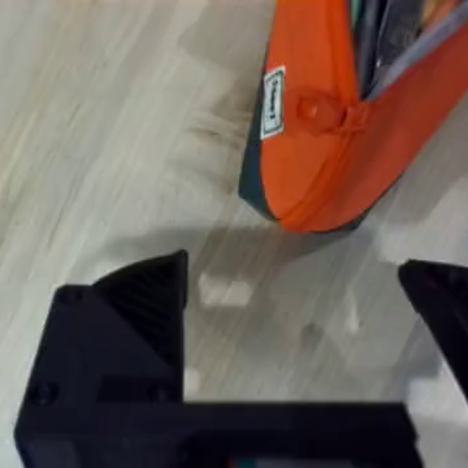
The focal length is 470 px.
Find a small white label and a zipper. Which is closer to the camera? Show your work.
Small white label: pixel (274, 77), depth ~ 26.5 cm
Zipper: pixel (341, 111), depth ~ 21.0 cm
Depths: 21.0 < 26.5
Closer to the camera: zipper
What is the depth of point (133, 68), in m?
0.319
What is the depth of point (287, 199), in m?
0.254
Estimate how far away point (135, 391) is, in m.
0.123
